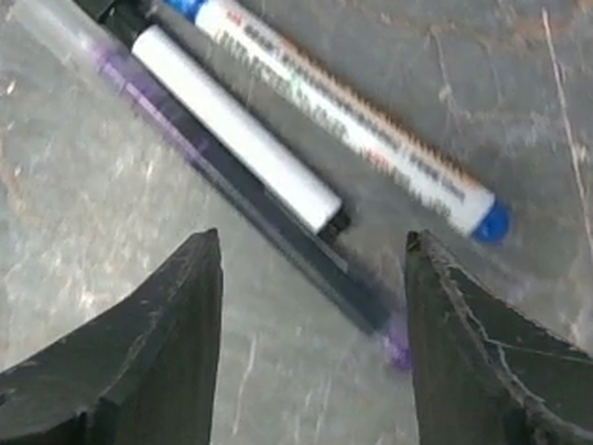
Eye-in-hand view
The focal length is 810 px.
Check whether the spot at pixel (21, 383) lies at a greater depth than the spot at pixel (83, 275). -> No
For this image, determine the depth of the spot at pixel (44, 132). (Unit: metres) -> 0.222 m
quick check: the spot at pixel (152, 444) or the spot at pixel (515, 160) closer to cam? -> The spot at pixel (152, 444)
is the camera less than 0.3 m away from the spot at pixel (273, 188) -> Yes
